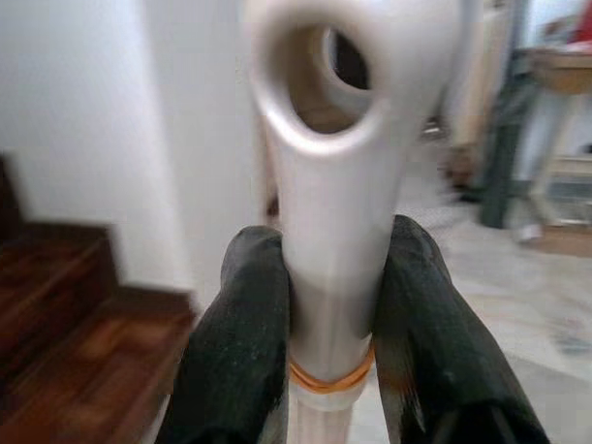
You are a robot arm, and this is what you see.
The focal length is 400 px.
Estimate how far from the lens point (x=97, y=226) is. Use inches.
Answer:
36.6 inches
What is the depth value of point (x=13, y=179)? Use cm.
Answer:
92.6 centimetres
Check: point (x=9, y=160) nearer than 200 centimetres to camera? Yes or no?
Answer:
Yes
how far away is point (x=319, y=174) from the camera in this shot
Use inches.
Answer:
2.4 inches
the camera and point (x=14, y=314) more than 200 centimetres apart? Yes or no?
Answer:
No
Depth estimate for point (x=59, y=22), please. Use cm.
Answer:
77.6 centimetres
